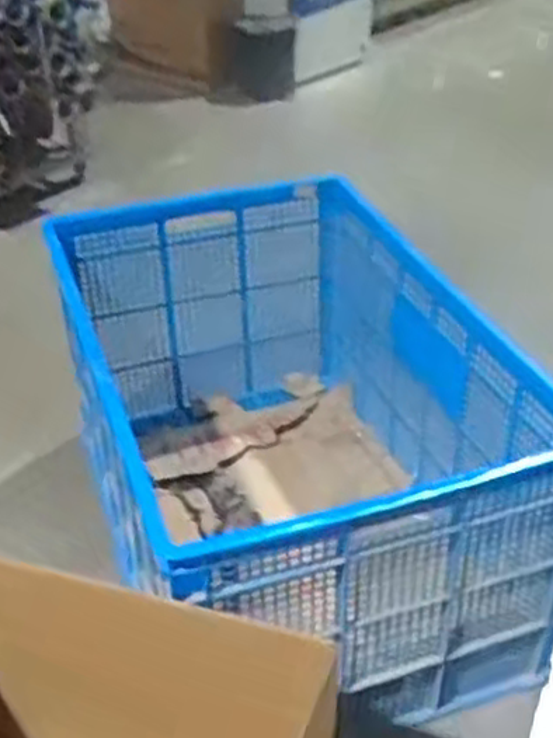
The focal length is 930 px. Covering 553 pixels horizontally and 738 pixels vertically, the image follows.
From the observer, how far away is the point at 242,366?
7.410ft

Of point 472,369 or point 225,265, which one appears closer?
point 472,369

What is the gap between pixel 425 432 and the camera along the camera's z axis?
1894 millimetres

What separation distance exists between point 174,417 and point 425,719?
36.76 inches

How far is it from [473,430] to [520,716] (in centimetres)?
50.3

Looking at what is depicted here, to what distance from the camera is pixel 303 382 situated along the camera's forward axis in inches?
89.95

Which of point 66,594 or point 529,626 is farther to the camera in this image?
point 529,626

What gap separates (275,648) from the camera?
1.14 meters

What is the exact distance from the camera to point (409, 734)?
1483 millimetres

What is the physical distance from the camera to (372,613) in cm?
134.1

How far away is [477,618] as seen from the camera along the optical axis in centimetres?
143.9

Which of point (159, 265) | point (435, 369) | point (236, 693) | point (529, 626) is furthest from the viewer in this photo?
point (159, 265)

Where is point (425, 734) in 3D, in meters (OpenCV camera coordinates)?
(0.245, 0.600, 1.497)

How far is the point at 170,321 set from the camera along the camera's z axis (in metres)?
2.14

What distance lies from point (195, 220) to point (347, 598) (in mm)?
973

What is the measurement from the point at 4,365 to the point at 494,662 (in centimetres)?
121.4

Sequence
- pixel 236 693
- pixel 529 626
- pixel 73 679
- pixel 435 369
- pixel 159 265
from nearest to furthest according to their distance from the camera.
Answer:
1. pixel 236 693
2. pixel 73 679
3. pixel 529 626
4. pixel 435 369
5. pixel 159 265

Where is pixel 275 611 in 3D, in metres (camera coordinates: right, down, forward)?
(-0.001, 0.327, 1.245)

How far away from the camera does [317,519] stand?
118.0 cm

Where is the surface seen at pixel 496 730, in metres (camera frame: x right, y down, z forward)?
(0.372, 0.612, 1.540)

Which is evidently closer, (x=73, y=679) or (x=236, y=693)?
(x=236, y=693)

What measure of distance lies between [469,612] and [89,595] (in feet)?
1.95

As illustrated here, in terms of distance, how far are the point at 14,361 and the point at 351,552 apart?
43.22 inches
